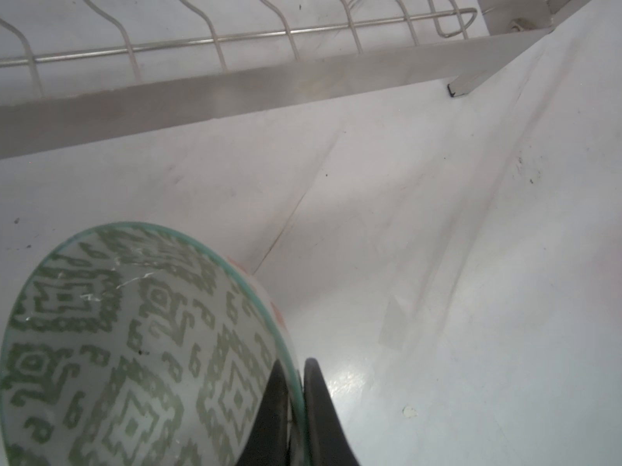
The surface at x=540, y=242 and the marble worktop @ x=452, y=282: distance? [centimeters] 9.4
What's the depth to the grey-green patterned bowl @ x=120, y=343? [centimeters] 11.7
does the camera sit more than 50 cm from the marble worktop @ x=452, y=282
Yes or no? no
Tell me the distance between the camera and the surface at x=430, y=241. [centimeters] 19.5
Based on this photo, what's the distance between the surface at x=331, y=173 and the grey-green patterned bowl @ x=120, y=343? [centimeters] 14.5
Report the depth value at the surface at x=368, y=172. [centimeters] 18.5
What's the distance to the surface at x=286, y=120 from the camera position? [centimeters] 17.1
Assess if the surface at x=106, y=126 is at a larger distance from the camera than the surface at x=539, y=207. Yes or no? no
